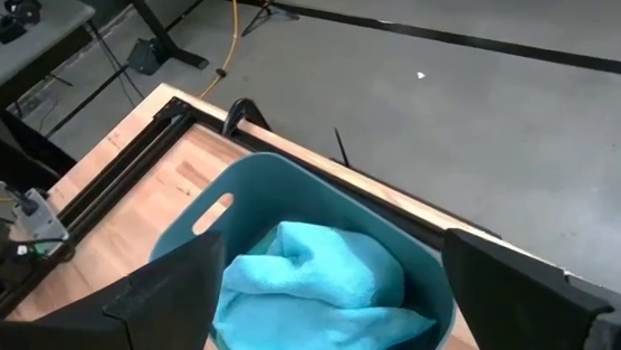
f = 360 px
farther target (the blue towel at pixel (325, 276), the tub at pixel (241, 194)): The tub
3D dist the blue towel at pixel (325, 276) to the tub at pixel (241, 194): 0.162 metres
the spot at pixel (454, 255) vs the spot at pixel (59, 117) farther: The spot at pixel (59, 117)
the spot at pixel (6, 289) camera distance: 0.553 metres
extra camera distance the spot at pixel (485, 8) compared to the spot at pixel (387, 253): 1.585 metres
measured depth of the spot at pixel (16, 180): 0.836 metres
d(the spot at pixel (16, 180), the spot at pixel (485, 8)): 2.139 metres
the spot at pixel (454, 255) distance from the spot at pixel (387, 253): 0.241 metres
